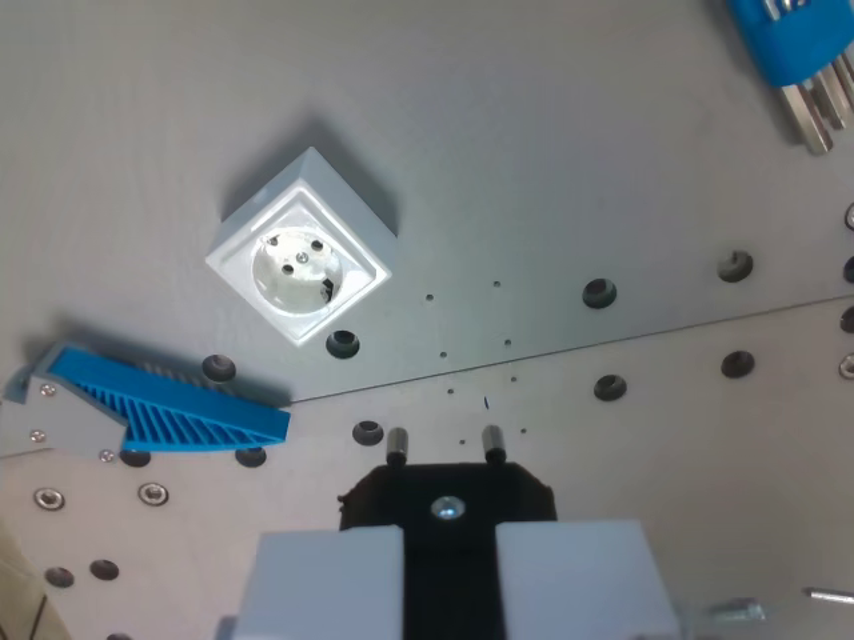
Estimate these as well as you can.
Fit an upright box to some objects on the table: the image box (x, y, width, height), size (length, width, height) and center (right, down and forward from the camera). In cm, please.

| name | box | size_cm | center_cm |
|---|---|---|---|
| white power socket | [205, 148, 191, 197] | [6.2, 6.1, 5.2] | [-5.7, -3.8, 38.3] |
| blue plastic clamp | [48, 348, 242, 104] | [12.1, 3.2, 3.5] | [-13.7, 4.7, 43.7] |

